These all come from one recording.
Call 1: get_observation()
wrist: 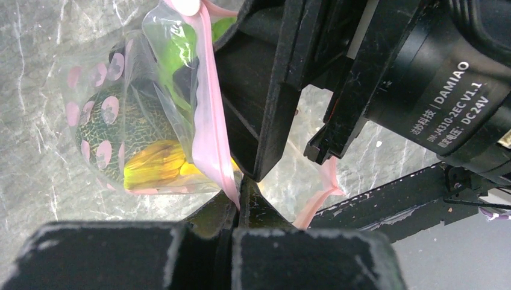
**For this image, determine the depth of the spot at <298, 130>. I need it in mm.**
388 mm.

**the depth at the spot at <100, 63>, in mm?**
332 mm.

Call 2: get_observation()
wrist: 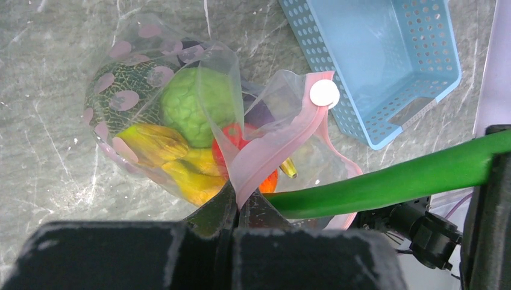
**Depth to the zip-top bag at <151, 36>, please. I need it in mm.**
333 mm.

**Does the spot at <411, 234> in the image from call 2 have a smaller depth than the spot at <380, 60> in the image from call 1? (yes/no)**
No.

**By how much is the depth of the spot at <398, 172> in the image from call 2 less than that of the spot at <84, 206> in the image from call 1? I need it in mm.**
287 mm.

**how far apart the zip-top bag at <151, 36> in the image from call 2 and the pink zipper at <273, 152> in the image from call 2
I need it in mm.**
291 mm.

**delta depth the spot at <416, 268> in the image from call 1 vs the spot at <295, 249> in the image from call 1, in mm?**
453 mm.

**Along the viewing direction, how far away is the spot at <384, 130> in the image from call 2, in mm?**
424 mm.

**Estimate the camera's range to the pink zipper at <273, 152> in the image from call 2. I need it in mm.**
125 mm.

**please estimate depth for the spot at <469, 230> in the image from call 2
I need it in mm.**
106 mm.

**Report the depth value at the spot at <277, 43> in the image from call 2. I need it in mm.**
397 mm.

